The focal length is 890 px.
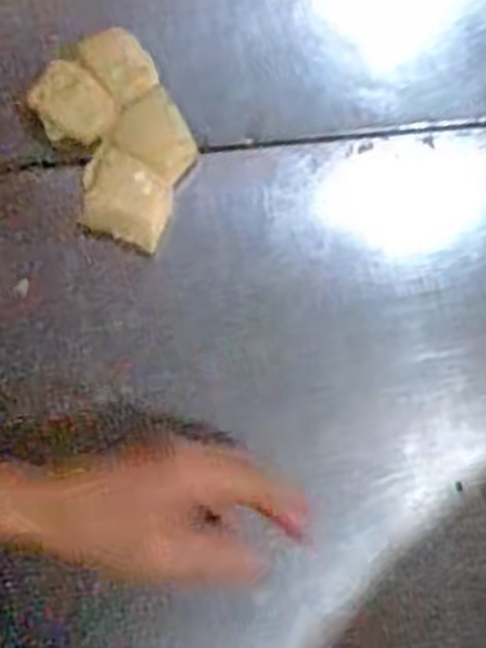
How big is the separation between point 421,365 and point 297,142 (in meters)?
0.177

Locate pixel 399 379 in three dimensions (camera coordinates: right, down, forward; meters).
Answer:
(0.098, 0.035, 0.557)

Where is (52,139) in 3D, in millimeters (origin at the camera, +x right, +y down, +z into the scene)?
(-129, -125, 609)

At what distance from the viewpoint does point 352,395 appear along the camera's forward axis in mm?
559

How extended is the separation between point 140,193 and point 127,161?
2.6 centimetres

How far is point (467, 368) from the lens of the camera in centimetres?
55.5

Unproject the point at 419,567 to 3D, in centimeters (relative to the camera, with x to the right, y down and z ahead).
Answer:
(10.5, 14.5, 52.7)

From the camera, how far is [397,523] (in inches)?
20.95

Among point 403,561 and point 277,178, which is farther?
point 277,178

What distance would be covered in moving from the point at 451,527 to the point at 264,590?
11.8 cm

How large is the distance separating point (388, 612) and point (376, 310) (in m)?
0.186

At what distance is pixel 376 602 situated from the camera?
52.6 cm

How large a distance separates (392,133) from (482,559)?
0.288 meters

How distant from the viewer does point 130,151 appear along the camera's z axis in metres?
0.595

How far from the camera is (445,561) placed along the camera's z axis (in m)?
0.525

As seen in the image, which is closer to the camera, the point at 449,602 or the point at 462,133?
the point at 449,602

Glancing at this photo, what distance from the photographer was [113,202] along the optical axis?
57.8 centimetres

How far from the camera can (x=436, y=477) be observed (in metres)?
0.535

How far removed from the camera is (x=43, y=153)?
613mm

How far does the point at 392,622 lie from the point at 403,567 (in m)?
0.033
